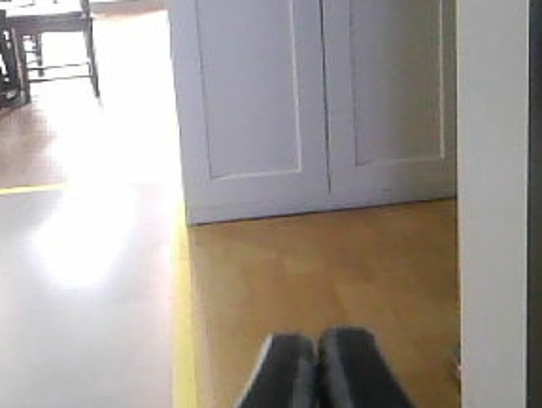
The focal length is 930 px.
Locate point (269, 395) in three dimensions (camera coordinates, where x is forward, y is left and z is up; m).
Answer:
(0.104, 0.000, -0.021)

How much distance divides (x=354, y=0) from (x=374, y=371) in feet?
8.355

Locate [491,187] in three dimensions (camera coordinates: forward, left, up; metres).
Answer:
(1.458, -0.350, 0.026)

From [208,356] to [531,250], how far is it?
1.018 m

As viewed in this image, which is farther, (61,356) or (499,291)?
(61,356)

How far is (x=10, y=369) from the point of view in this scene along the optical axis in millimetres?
2128

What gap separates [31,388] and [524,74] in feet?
4.212

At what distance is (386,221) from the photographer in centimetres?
263.0

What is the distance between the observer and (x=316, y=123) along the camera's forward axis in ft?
8.786

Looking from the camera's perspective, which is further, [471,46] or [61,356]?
[61,356]

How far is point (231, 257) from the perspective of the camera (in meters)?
2.530

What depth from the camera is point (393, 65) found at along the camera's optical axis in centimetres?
265.6

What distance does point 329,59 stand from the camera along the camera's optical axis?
2620mm

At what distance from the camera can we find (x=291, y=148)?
2.698 meters

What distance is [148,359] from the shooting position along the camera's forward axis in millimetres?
2083

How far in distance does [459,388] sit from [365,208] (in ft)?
3.163

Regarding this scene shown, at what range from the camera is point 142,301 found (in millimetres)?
2352

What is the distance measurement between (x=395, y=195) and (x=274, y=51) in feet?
1.866

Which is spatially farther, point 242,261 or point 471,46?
point 242,261

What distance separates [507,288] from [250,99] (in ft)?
4.419

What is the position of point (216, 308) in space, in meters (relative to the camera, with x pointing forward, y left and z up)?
(2.262, 0.132, -0.252)
